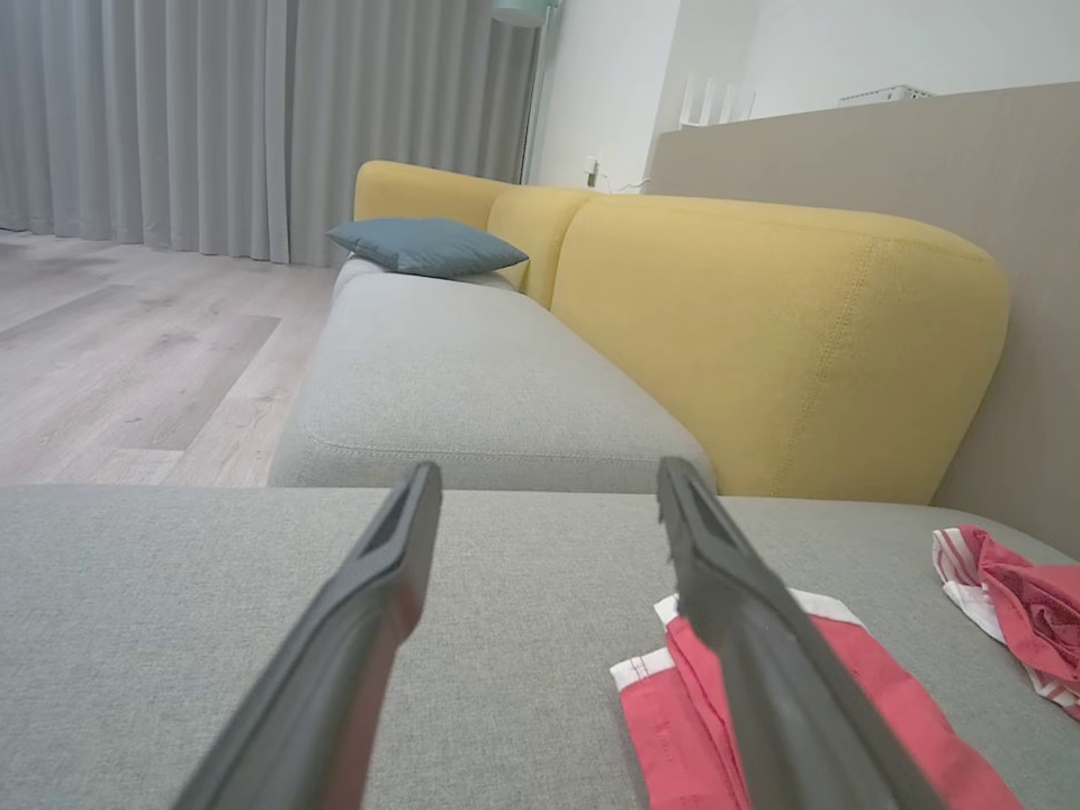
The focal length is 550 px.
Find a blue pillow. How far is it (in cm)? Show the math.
Pixel: (426, 245)
Opposite edges: (328, 234), (527, 259)
Apparent size = √((527 - 328)² + (259 - 234)²) = 201 px
Physical size ≈ 65.3 cm
Depth = focal length × physical size / apparent size = 550 × 65.3 / 201 = 178.7 cm
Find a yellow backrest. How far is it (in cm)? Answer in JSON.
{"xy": [782, 327], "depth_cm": 70.4}
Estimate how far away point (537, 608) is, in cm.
33.4
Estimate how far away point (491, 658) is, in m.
0.292
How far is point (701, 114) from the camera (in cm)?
178.4
